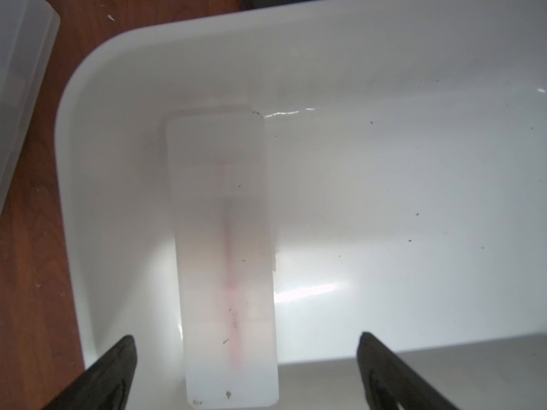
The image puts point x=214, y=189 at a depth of 16.4 cm.
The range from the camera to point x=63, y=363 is 18.6 cm.
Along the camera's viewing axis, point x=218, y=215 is 16.5 cm out.
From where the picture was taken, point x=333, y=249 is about 18.3 cm away.
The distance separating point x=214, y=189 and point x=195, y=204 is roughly 1.7 cm.
